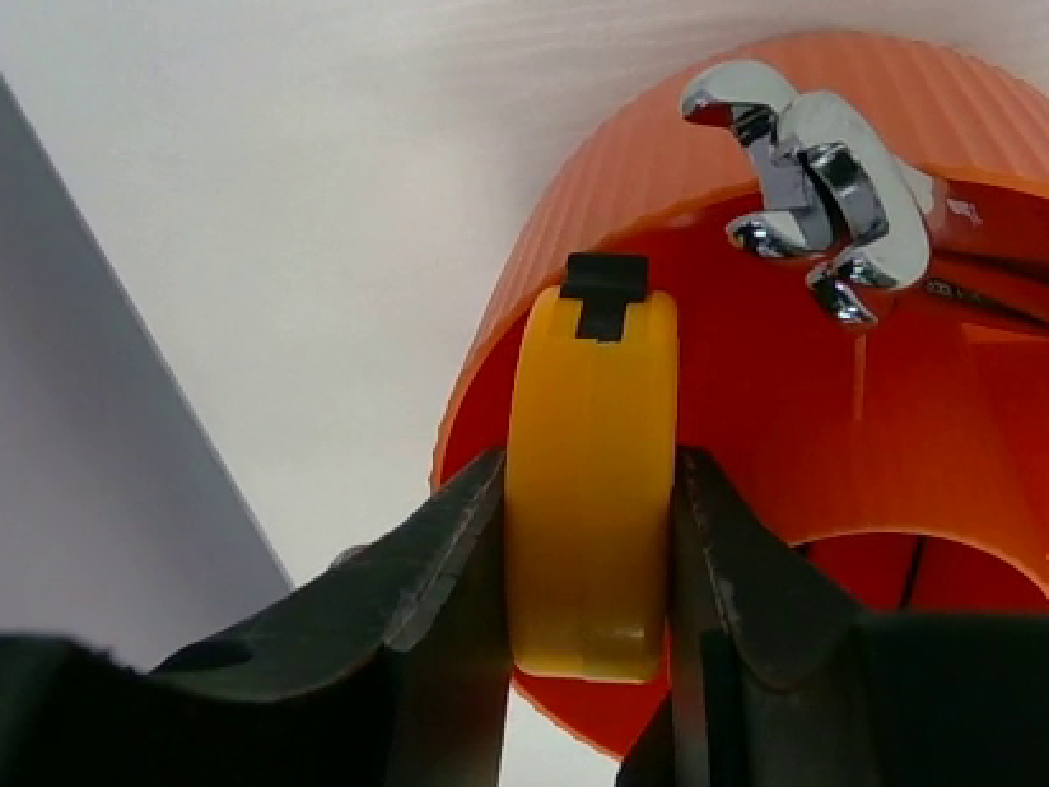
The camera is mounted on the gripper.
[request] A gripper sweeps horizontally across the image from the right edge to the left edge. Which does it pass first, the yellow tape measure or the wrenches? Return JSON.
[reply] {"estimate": "the wrenches"}
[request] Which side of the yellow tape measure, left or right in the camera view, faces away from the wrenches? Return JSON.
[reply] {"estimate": "left"}
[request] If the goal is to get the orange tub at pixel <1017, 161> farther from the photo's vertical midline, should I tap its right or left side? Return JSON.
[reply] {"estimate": "left"}
